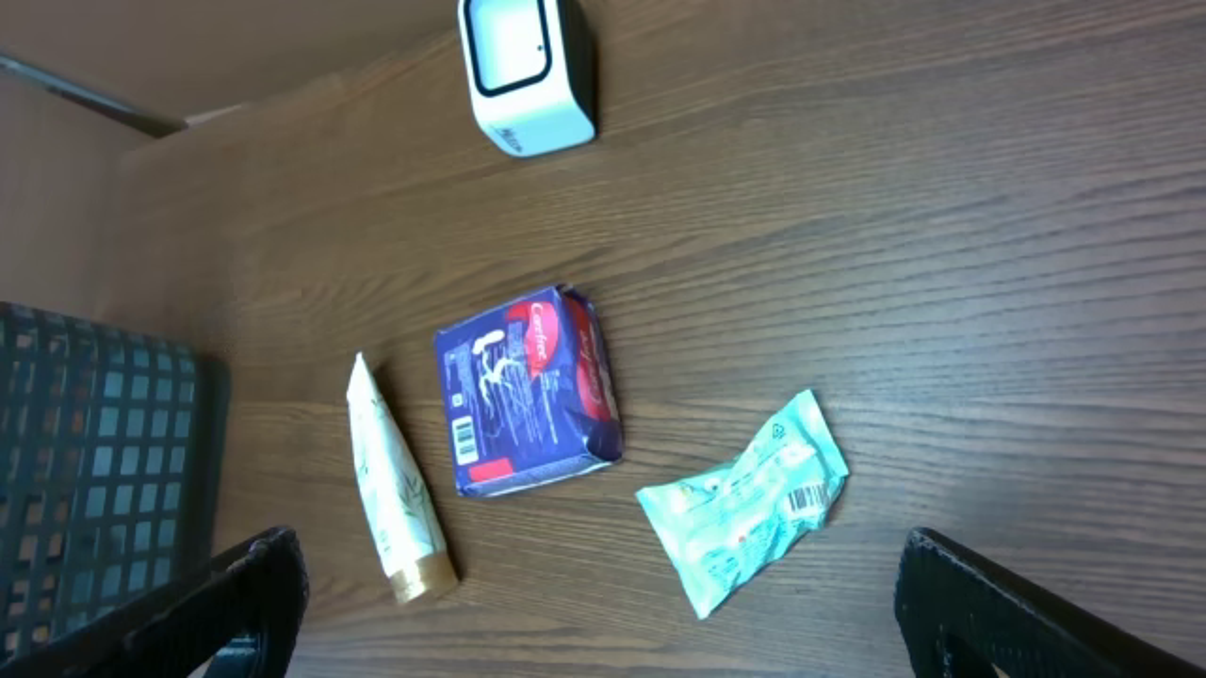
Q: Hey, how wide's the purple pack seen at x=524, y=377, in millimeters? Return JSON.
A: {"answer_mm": 127}
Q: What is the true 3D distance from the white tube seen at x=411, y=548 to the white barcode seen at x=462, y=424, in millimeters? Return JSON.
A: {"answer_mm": 111}
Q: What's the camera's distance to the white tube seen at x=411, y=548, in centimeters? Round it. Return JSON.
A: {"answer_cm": 47}
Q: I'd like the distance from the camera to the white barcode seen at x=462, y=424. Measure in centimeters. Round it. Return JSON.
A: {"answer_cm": 45}
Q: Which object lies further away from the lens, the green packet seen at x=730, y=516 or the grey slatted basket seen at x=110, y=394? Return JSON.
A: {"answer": "grey slatted basket"}
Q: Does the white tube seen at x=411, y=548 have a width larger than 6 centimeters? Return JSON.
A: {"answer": false}
